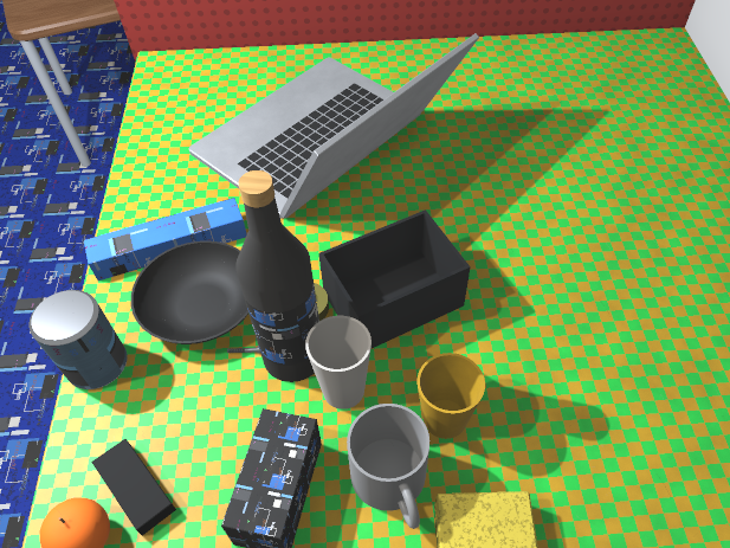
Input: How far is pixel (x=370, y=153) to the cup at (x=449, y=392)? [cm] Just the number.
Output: 44.2
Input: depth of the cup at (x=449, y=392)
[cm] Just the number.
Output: 77.6
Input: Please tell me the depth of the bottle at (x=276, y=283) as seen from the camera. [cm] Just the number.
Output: 66.0
